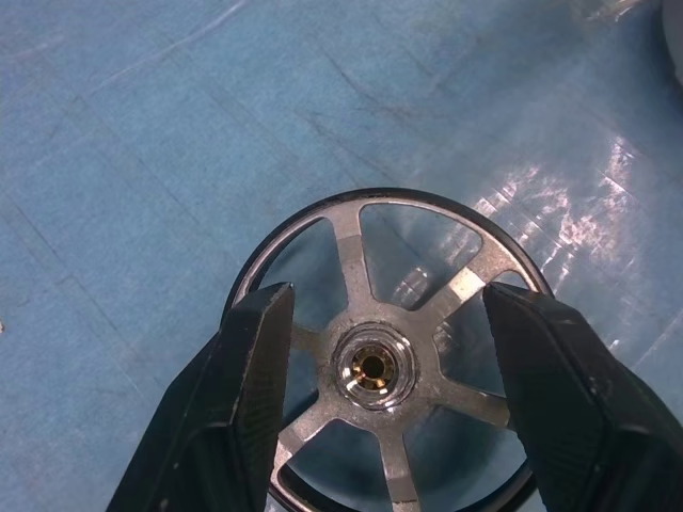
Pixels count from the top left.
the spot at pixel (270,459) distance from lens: 7.8 cm
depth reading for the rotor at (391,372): 10.0 cm
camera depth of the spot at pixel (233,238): 13.4 cm
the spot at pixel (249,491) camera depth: 6.7 cm
